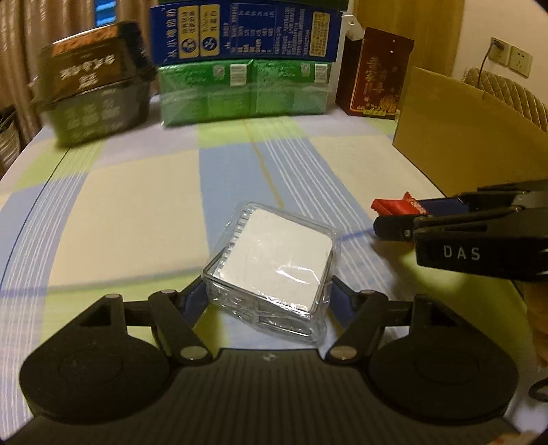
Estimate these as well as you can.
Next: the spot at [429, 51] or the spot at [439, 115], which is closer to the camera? spot at [439, 115]
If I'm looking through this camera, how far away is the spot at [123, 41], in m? 0.241
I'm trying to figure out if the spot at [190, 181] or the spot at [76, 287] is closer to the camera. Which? spot at [76, 287]
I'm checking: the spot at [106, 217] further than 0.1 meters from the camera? yes
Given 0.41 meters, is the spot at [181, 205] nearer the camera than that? yes
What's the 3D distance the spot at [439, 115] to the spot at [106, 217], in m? 0.377
